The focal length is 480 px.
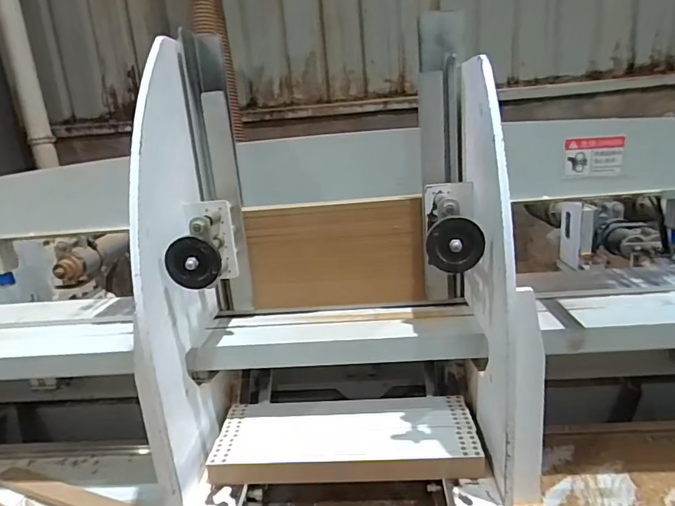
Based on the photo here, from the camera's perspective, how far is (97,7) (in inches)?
93.47

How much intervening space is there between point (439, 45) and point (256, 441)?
2.388 feet

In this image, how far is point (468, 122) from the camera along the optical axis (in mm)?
728

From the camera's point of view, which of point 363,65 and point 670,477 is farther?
point 363,65

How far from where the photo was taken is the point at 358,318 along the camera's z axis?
0.87 m

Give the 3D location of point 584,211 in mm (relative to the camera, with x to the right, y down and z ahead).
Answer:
(654, -110, 1256)

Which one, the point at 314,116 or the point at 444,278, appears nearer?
the point at 444,278

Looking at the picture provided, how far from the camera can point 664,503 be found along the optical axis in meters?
0.77

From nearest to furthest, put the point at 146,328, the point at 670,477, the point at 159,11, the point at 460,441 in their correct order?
the point at 146,328, the point at 460,441, the point at 670,477, the point at 159,11

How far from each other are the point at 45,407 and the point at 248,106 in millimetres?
1769

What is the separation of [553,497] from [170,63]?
3.145ft

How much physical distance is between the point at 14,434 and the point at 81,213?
66.1 cm

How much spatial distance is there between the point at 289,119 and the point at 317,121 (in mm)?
142

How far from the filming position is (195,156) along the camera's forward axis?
32.45 inches

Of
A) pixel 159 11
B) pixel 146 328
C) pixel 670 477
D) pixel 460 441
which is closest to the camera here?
pixel 146 328

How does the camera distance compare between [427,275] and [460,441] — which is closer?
[460,441]

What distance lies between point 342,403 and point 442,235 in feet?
1.32

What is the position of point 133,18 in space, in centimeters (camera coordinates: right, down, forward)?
(-101.9, -117.2, 236.8)

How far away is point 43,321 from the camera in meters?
0.96

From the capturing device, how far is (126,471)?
3.134 ft

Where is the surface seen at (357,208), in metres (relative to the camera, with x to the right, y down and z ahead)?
(0.037, -0.080, 0.859)

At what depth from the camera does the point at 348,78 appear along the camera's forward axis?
2.48 metres

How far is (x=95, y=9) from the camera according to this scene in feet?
7.80
